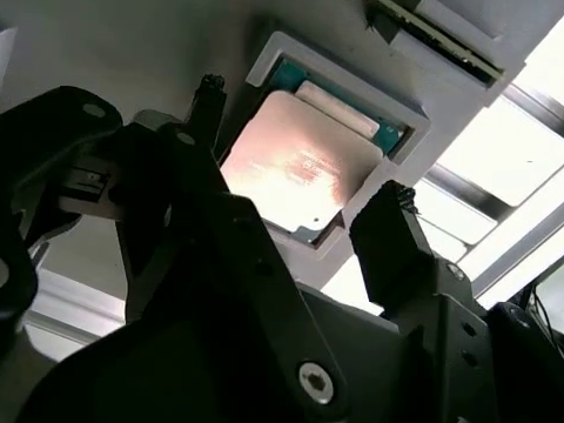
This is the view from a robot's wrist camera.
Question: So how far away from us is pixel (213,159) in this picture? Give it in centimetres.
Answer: The camera is 10.5 centimetres from pixel (213,159).

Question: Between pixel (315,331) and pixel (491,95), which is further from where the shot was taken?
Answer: Pixel (491,95).

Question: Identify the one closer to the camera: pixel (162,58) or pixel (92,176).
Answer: Pixel (92,176) is in front.

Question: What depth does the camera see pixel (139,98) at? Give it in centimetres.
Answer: Somewhere near 14.9 centimetres.

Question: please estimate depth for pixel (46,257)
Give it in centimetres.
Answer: I'd estimate 18.9 centimetres.

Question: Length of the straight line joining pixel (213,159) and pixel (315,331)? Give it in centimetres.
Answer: 4.9 centimetres

